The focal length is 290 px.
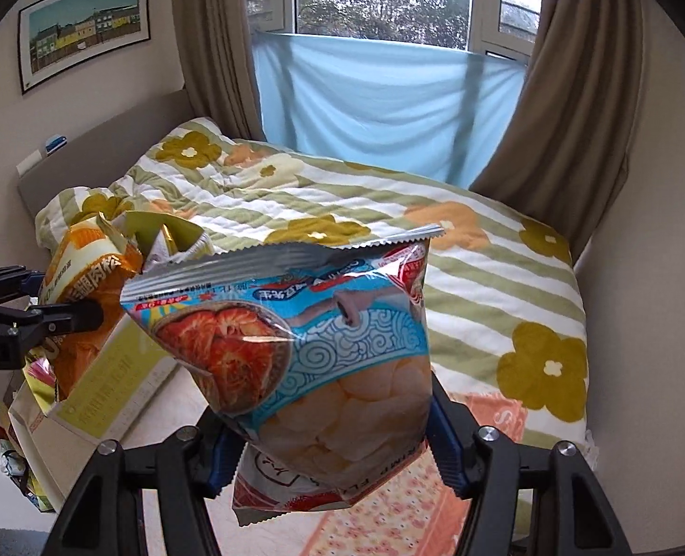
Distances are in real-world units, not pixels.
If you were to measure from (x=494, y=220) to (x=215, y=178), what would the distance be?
1.104 m

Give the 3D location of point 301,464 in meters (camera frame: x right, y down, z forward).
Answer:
(-0.012, 0.056, 0.073)

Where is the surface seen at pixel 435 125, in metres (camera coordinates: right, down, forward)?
(0.439, -0.723, 1.181)

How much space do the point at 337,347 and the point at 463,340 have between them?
0.597m

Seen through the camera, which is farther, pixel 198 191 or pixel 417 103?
pixel 417 103

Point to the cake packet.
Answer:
[83,282]

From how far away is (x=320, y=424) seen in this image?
7.1 centimetres

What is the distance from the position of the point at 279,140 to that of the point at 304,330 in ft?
5.665

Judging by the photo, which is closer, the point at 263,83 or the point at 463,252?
the point at 463,252

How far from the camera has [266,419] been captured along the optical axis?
0.068 meters

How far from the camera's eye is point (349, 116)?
131.4 cm

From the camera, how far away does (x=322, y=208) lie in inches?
37.99

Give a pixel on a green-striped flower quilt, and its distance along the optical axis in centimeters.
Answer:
[476, 273], 74.8 centimeters

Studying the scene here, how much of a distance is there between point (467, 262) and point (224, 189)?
93.3 centimetres

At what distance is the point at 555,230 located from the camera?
1006 millimetres

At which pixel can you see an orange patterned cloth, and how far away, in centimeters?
(381, 536), 20.7 centimeters

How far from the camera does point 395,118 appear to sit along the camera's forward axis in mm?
1232

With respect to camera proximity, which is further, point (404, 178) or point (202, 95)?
point (202, 95)

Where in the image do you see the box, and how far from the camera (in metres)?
(113, 382), 0.228 metres

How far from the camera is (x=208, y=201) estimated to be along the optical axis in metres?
1.016

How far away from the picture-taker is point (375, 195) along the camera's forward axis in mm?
1005
